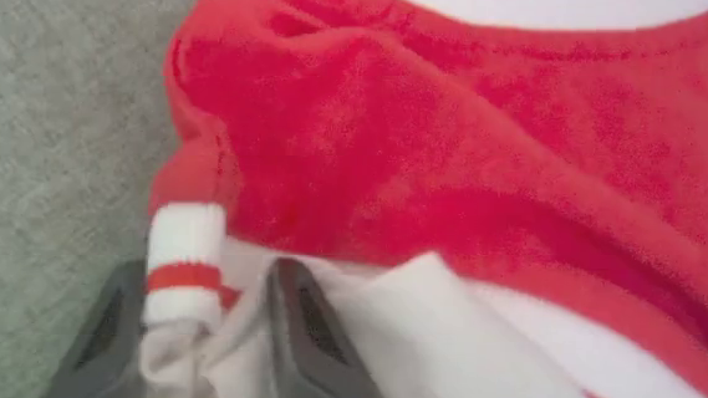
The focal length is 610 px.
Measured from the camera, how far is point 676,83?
0.446ft

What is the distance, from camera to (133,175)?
0.331ft

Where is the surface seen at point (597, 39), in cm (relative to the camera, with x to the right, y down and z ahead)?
(4.7, -3.1, 13.1)

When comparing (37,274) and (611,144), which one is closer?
(37,274)

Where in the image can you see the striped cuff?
(184, 261)

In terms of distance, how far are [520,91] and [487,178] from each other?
0.023 m

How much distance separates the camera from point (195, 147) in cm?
9.8

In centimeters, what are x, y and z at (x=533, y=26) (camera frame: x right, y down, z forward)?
(3.3, -3.3, 12.6)

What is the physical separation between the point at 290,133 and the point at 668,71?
81 mm

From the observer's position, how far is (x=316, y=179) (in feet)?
0.357

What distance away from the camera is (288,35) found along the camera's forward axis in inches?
4.25

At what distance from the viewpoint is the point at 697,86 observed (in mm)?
139

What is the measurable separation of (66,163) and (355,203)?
0.050 metres

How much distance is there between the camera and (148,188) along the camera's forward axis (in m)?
0.102

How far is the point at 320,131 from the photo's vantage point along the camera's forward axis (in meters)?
0.107

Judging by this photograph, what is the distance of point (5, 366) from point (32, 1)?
0.200 feet

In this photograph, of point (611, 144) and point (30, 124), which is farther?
point (611, 144)

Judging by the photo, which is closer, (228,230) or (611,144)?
(228,230)
